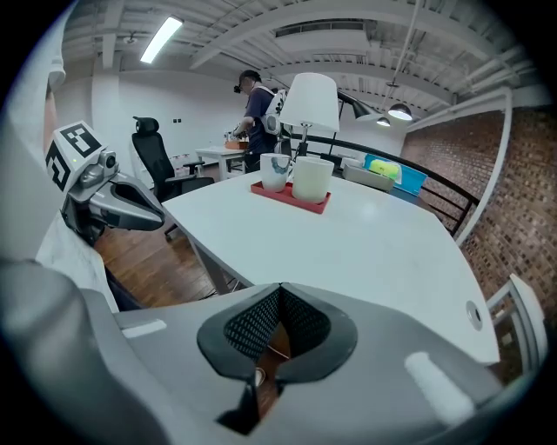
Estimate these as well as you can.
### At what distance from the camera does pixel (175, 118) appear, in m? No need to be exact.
Roughly 2.24 metres from the viewpoint.

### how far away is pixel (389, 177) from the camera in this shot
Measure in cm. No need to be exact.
Looks like 49 centimetres.

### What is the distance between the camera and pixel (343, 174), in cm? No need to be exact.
About 62 centimetres.

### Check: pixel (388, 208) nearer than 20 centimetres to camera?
no

